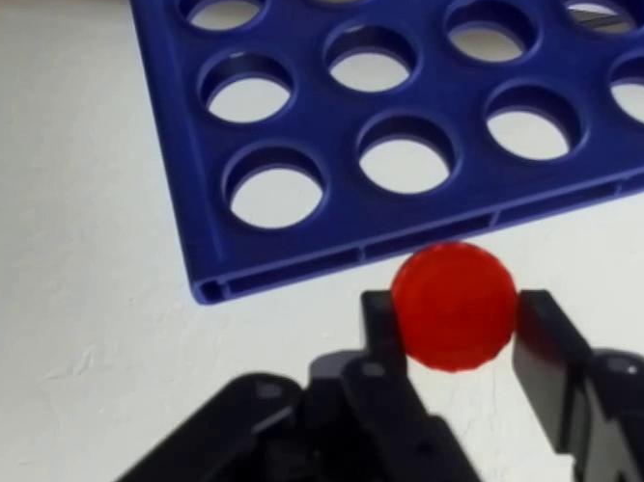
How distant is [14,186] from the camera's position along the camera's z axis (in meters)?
0.334

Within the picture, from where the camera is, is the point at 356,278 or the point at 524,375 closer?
the point at 524,375

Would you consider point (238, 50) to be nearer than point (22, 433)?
Yes

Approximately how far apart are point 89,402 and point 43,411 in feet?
0.059

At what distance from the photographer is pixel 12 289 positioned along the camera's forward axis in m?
0.312

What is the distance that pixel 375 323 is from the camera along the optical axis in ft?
0.481

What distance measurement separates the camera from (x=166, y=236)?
1.153 ft

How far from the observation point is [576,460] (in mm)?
134

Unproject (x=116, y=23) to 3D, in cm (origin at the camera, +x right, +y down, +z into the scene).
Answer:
(-11.4, -12.1, 39.5)

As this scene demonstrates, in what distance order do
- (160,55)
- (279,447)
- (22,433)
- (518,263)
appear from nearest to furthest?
(279,447) → (160,55) → (22,433) → (518,263)

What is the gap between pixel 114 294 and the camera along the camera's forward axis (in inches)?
12.92

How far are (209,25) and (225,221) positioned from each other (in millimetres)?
69

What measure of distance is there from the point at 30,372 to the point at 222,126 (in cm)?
17.6

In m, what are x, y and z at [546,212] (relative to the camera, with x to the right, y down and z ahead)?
(0.058, -0.007, 0.183)

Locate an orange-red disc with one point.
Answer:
[452, 306]

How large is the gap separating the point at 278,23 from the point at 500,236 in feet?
0.992

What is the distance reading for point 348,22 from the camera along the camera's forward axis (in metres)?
0.196

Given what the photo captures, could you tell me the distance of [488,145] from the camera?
17.9 centimetres
